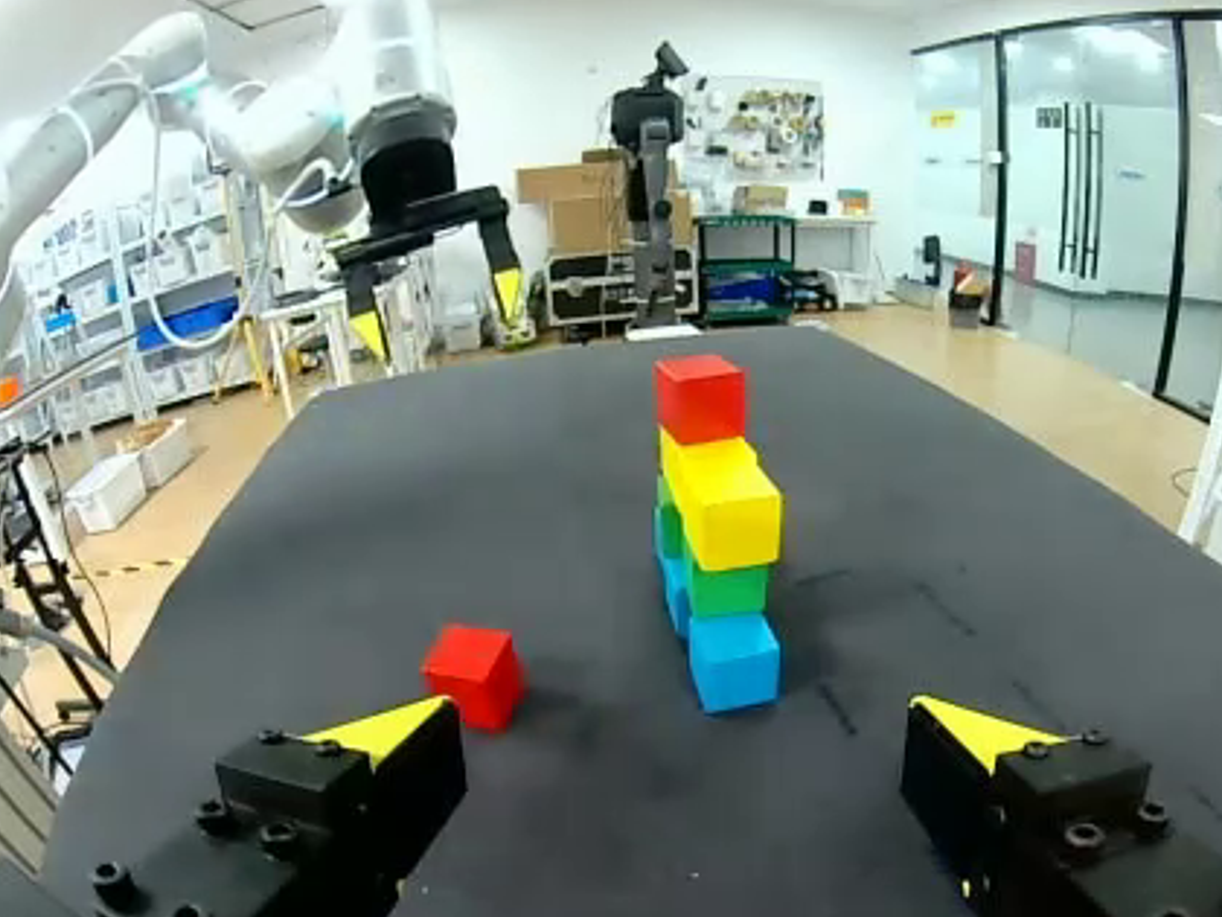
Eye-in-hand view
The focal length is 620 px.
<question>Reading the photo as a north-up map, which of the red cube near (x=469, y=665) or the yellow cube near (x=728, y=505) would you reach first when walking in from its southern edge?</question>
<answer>the red cube</answer>
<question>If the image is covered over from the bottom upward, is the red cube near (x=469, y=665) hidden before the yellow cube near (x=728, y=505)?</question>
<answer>yes</answer>
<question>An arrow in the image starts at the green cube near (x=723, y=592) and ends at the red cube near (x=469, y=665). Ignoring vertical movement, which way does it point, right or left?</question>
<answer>left</answer>
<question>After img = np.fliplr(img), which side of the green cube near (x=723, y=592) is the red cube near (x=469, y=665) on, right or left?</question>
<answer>right</answer>
